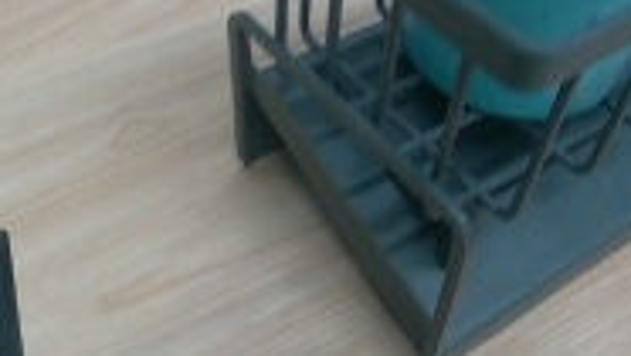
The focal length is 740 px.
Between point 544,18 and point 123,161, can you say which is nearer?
point 544,18

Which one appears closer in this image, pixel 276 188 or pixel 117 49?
pixel 276 188

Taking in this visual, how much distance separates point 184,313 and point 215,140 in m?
0.068

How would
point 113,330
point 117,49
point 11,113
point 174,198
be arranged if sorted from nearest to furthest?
1. point 113,330
2. point 174,198
3. point 11,113
4. point 117,49

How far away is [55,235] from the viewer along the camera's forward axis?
8.55 inches

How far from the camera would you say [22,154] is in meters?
0.239

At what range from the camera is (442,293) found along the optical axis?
171mm

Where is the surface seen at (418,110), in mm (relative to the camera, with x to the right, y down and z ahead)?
(28, -18, 199)

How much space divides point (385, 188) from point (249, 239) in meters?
0.046

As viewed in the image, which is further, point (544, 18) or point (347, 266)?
point (347, 266)

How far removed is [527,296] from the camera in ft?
0.647

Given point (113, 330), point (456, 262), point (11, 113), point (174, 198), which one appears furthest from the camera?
point (11, 113)

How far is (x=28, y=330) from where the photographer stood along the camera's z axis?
0.195 m

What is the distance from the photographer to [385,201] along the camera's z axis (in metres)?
0.197

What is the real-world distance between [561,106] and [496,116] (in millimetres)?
37

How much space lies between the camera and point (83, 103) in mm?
257

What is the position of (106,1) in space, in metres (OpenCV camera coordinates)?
(-0.083, -0.069, 0.297)

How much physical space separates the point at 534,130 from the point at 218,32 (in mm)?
139

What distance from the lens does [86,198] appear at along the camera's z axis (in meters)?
0.227

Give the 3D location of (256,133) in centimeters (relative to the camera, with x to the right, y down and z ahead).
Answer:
(-1.9, -1.4, 23.4)

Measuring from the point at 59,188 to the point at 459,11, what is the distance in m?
0.149

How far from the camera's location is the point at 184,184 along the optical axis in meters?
0.233

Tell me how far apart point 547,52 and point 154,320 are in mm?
127
